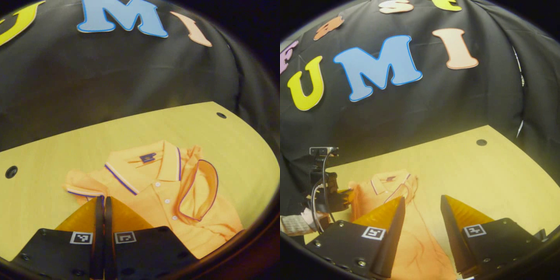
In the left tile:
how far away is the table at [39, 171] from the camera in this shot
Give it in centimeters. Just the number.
24.0
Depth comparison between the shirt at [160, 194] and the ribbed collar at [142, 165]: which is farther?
ribbed collar
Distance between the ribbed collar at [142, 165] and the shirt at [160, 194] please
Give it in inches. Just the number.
3.6
